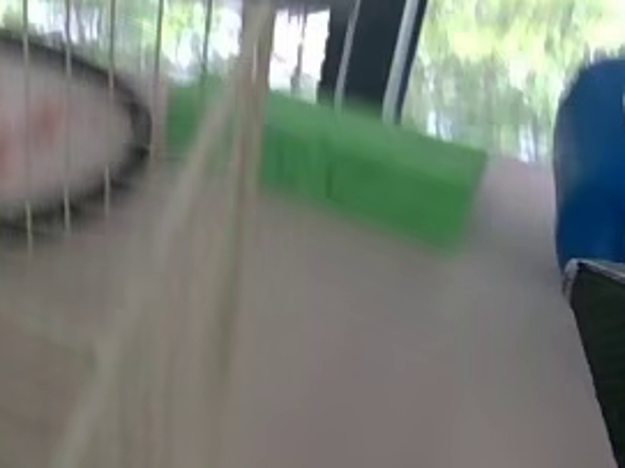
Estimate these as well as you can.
1. i need the depth for the spot at (584,93)
(in millimetres) Format: JSON
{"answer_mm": 478}
2. How far is the spot at (65,162) from where the picture was taken in millimetres? Format: JSON
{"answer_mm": 479}
3. How far away from the viewer does the spot at (596,243) sit in millimetres? Format: JSON
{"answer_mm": 455}
4. What distance separates the spot at (127,162) from the camera in millimetres? Format: JSON
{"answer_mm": 494}
